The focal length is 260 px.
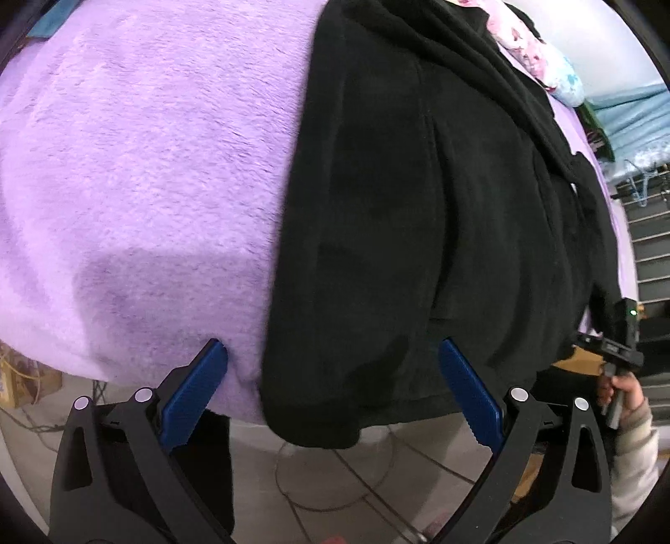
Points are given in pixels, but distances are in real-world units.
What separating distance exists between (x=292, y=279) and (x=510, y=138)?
0.28m

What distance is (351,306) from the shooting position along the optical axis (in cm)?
12.0

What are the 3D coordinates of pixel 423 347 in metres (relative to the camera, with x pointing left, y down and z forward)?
(-0.051, 0.041, 0.131)

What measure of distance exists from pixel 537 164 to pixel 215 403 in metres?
0.40

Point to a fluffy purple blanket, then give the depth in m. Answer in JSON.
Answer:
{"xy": [137, 167], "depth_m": 0.088}

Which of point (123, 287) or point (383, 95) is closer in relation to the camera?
point (123, 287)

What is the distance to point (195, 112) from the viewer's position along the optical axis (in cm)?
9.5

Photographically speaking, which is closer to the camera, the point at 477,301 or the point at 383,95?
the point at 383,95

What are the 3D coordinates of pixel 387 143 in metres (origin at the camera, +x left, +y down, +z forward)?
(-0.030, -0.069, 0.123)

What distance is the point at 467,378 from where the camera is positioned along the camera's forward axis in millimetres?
81

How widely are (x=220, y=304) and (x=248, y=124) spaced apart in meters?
0.09

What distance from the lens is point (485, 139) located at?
178 mm

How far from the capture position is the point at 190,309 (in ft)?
0.35

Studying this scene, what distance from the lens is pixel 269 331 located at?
0.11 m

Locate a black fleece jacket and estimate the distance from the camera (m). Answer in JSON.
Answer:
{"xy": [418, 200], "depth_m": 0.130}

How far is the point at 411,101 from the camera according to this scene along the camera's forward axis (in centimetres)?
13.7

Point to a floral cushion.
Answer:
[545,63]

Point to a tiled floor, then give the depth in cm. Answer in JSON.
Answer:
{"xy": [344, 481], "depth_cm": 55.3}

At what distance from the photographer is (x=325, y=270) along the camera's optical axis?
117 mm

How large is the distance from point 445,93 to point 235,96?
0.17 m

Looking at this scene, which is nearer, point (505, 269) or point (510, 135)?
point (505, 269)
